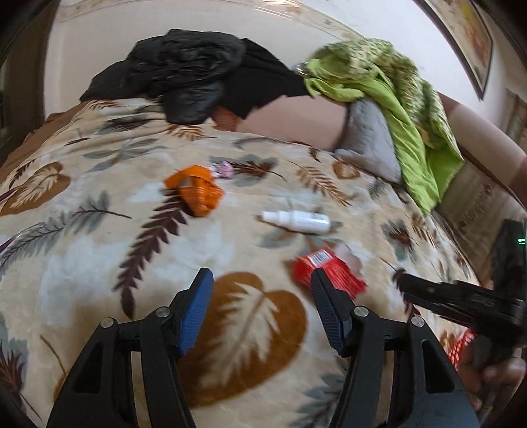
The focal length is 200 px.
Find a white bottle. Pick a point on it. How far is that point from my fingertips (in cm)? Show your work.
Where the fingertips would meet: at (262, 272), depth ≈ 13.1 cm
White bottle: at (296, 221), depth ≈ 28.2 cm
Forward = object depth - fingertip depth = 28.2 - 13.1 = 15.1 cm
Right of the fingertips ≈ 4.9 cm
Down from the fingertips ≈ -3.2 cm
Distance = √(forward² + right² + down²) = √(15.1² + 4.9² + (-3.2)²) = 16.2 cm
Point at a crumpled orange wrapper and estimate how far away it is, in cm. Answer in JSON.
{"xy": [196, 191], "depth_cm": 23.7}
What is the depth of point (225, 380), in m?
0.124
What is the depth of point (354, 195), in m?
0.449
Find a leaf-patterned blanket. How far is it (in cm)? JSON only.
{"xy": [98, 250], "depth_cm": 16.4}
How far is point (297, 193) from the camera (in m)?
0.375
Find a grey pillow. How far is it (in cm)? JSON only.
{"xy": [369, 141], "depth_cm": 57.4}
